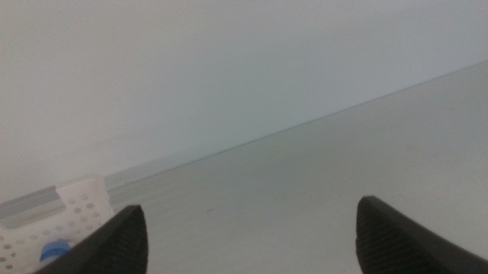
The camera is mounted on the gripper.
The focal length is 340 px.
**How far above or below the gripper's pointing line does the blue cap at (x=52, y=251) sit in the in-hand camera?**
down by 20.7 centimetres

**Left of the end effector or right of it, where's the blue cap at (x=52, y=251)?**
left

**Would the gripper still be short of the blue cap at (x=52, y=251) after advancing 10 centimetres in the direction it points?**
yes

